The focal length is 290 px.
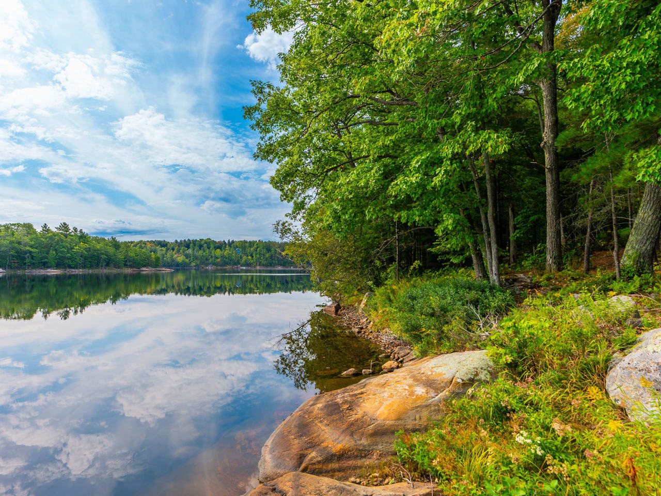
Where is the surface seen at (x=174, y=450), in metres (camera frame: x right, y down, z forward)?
(-2.89, 3.74, 5.28)

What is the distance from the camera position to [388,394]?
4.68 m

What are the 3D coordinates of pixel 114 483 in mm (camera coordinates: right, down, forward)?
(-3418, 3720, 4512)

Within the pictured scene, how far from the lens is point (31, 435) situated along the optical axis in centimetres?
581

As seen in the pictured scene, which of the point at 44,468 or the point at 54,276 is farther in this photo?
the point at 54,276

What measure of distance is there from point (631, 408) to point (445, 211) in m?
7.41

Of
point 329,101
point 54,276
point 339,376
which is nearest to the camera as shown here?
point 339,376

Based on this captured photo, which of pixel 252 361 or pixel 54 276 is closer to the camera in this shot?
pixel 252 361

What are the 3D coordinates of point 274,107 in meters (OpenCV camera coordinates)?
(-2.63, -6.66, 13.49)

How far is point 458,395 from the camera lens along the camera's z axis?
433 centimetres

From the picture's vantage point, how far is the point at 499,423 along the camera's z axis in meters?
3.52

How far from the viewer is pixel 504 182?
15.5 metres

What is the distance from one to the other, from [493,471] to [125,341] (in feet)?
47.3

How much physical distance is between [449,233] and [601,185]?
15.3ft

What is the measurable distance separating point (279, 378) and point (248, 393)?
3.46 ft

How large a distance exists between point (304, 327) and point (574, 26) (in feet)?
67.4

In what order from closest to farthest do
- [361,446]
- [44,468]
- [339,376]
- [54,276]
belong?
[361,446], [44,468], [339,376], [54,276]

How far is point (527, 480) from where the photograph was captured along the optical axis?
8.50ft

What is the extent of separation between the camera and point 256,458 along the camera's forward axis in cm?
481

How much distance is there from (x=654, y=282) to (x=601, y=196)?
3.44m

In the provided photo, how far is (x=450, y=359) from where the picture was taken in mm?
5207

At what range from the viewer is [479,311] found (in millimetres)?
7594
